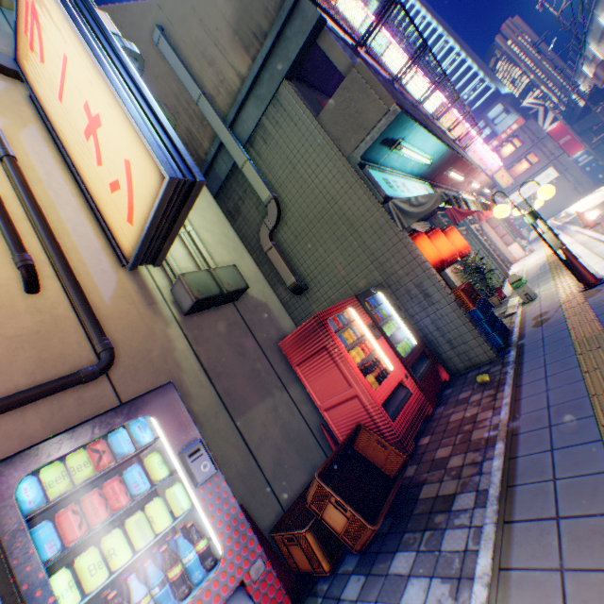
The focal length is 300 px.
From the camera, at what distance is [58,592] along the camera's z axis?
1.58 meters

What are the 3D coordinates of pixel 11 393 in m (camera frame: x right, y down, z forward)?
(-2.38, 0.75, 2.48)

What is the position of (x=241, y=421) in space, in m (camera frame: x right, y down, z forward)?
(-0.72, 1.41, 3.56)

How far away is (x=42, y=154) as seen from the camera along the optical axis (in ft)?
12.6

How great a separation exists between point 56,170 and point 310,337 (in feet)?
12.7

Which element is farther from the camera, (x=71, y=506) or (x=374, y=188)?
(x=374, y=188)

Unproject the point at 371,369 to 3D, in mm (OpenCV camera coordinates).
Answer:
(968, 942, 4215)

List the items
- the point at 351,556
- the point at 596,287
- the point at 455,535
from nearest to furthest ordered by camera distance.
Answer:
the point at 455,535
the point at 351,556
the point at 596,287

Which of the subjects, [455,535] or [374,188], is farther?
[374,188]

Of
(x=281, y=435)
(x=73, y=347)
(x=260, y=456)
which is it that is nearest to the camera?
(x=73, y=347)

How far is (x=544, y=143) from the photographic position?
3822 cm

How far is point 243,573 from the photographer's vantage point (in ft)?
6.56

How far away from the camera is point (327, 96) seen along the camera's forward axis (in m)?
8.28

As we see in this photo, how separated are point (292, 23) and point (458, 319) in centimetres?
623

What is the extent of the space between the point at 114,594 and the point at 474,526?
237 cm

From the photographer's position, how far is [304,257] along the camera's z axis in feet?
22.2

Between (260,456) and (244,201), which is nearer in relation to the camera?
(260,456)

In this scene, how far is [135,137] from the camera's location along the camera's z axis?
2.75 meters

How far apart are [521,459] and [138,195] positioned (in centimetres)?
416

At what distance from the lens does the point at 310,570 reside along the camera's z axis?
109 inches

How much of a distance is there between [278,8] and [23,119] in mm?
4904

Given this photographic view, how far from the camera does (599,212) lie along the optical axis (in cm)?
1531

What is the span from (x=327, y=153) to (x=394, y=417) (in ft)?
15.9
